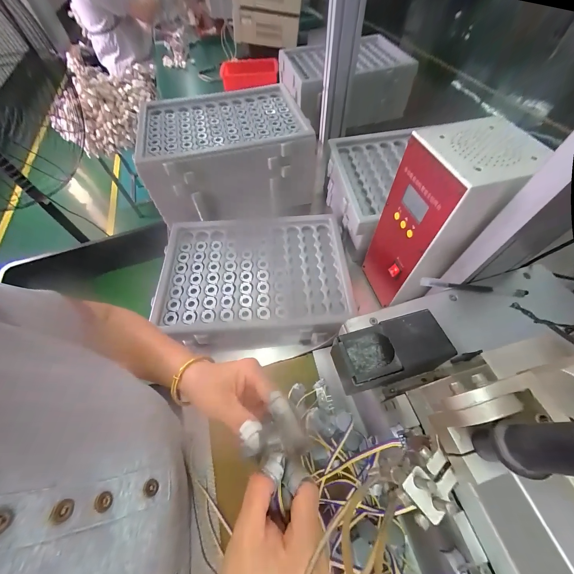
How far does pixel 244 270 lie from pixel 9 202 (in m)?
1.024

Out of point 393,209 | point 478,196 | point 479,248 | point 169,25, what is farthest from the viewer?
point 169,25

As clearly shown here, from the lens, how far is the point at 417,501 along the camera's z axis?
134 mm

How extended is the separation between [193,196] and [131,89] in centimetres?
110.5

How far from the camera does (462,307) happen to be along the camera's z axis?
0.365 metres

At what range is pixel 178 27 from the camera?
67.28 inches

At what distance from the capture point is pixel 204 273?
1.736 ft

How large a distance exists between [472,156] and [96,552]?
489 mm

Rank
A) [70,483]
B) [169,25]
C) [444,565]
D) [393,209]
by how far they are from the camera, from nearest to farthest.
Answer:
1. [70,483]
2. [444,565]
3. [393,209]
4. [169,25]

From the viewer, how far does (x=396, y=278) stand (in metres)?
0.437

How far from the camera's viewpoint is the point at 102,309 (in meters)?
0.330

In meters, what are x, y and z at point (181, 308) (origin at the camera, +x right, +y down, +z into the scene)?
(-0.209, 0.043, 0.485)

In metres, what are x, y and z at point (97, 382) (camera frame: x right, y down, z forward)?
(-0.168, 0.084, 0.218)

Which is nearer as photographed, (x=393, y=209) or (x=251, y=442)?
(x=251, y=442)

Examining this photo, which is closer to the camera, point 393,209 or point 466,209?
point 466,209

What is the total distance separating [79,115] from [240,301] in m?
1.519

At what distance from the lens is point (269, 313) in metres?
0.478

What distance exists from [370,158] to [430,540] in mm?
679

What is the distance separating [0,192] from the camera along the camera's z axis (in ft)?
2.843

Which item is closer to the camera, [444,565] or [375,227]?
[444,565]

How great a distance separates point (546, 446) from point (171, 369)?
304 mm

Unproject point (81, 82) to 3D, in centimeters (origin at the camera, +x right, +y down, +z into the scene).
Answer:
(-92.8, -92.3, 110.9)

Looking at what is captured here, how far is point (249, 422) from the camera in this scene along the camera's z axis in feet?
0.673
